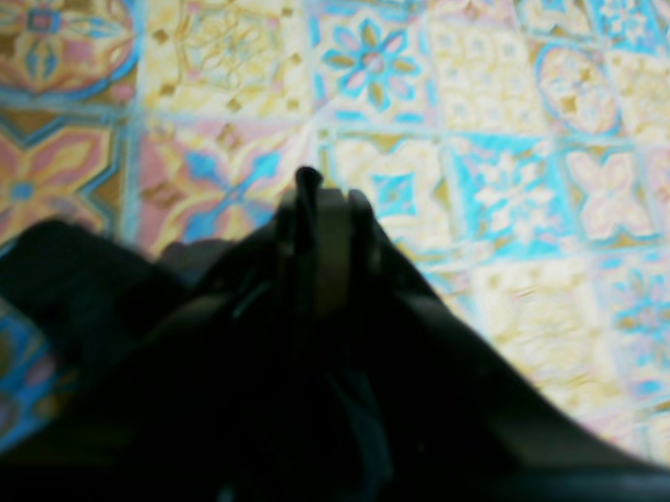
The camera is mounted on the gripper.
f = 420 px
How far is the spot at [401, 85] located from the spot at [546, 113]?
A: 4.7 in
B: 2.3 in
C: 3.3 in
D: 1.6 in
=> A: 4.7 in
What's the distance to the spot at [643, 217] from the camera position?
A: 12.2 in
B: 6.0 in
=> A: 12.2 in
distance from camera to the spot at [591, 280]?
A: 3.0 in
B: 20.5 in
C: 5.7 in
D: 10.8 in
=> D: 10.8 in
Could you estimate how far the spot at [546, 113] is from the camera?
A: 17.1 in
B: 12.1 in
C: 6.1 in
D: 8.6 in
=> B: 12.1 in
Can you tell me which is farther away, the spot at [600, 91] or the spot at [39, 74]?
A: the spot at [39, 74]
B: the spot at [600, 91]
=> B: the spot at [600, 91]
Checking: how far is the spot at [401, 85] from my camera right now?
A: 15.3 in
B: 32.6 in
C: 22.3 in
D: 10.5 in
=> D: 10.5 in
